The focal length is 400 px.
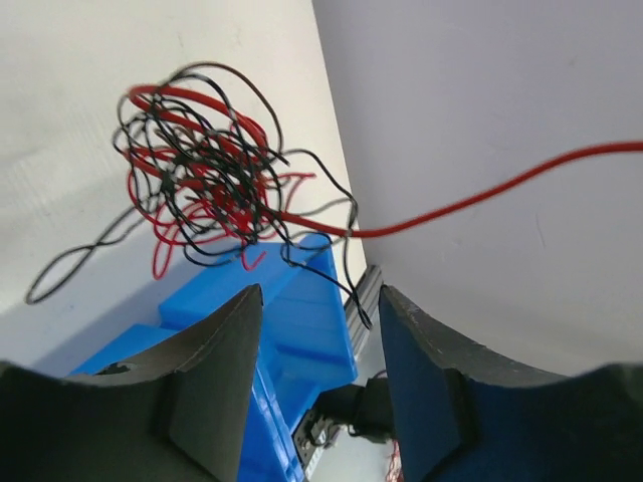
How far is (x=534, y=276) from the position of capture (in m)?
0.703

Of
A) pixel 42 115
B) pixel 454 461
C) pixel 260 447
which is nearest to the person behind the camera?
pixel 454 461

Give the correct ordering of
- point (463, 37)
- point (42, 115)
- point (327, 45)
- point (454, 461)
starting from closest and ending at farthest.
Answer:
point (454, 461) < point (42, 115) < point (463, 37) < point (327, 45)

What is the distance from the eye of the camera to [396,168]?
0.708 meters

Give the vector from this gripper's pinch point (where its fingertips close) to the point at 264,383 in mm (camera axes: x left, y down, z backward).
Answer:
(47, 93, -169)

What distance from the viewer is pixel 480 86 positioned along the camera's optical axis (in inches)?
22.90

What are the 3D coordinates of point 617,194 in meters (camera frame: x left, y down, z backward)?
(-0.433, -0.078, -0.576)

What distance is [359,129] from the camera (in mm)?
694

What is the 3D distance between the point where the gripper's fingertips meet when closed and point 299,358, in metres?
0.381

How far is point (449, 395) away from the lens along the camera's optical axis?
66mm

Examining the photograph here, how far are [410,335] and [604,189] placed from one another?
0.635 m

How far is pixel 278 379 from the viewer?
524 millimetres

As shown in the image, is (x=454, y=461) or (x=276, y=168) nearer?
(x=454, y=461)

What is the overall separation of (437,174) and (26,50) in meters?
0.579

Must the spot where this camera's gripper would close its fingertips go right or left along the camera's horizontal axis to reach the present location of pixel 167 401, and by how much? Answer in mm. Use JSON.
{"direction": "left", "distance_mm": 22}

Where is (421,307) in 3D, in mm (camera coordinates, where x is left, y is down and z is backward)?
(-212, 132, -861)

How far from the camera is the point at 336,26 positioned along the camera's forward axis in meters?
0.613

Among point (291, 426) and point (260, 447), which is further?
point (291, 426)

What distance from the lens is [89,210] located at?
29.8 cm

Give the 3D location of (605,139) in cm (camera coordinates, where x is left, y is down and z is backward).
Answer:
(-39.5, -15.2, -54.7)

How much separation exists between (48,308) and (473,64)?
0.595 m

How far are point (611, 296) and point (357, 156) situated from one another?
1.637 ft

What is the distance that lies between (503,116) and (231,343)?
61.5cm

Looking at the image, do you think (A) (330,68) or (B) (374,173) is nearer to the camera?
(A) (330,68)

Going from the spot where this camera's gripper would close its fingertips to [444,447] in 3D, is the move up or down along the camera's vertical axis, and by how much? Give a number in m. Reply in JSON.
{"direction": "down", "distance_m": 0.018}

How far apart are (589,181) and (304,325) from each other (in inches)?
18.68

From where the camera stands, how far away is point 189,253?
38.8cm
